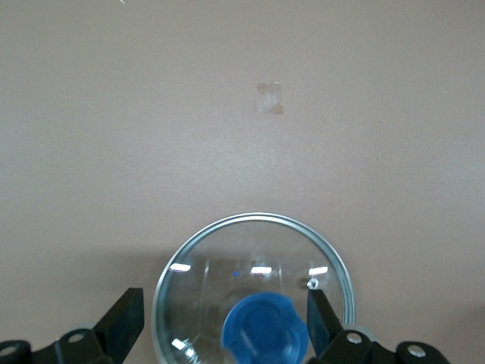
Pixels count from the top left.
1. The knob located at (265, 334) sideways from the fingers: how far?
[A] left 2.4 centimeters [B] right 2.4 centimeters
B
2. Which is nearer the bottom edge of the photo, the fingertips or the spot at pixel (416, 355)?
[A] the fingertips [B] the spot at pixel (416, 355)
B
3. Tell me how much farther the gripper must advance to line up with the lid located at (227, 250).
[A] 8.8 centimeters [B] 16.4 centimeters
A
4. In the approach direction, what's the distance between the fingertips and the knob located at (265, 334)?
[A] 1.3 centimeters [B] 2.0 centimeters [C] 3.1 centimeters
C
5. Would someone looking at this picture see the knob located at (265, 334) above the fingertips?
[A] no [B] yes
A
